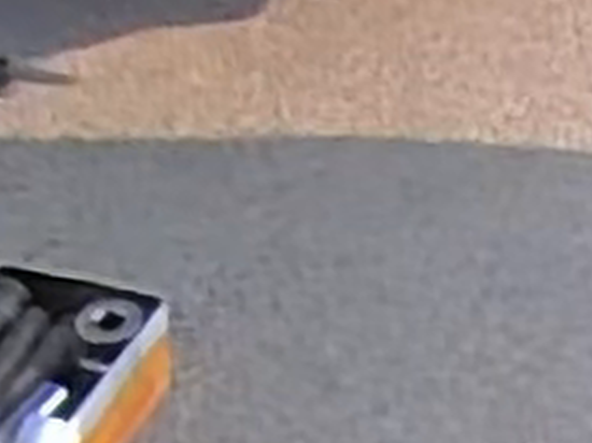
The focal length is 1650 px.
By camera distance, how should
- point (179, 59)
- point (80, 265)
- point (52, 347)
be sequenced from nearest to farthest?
1. point (52, 347)
2. point (80, 265)
3. point (179, 59)

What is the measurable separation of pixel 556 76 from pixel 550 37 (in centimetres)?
5.8

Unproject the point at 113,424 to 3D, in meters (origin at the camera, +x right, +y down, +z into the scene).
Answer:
(-0.082, 0.092, 0.759)

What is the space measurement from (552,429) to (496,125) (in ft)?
1.009

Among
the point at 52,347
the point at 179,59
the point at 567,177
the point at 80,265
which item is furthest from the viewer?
the point at 179,59

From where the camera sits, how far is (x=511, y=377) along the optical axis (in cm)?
84.7

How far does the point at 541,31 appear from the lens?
3.901ft

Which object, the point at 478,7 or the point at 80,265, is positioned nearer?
the point at 80,265

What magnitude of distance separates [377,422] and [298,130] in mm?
298

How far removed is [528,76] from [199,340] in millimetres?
368

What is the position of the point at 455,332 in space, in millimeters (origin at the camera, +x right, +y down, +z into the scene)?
(85, 59, 882)

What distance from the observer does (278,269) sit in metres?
0.931

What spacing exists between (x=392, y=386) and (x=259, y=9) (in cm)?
43.3

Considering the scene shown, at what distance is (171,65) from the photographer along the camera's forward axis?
3.683 ft

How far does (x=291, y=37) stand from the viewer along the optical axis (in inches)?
45.90

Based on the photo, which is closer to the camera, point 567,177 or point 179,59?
point 567,177

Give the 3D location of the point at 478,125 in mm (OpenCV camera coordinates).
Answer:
(118, -62, 1067)

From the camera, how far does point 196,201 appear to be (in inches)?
38.70

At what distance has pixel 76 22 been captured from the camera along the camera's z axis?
122.1 cm

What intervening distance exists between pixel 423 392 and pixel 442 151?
22.6cm

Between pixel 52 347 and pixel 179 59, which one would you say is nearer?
pixel 52 347

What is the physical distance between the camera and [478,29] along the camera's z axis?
3.907 ft

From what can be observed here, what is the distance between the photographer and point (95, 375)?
0.802 metres
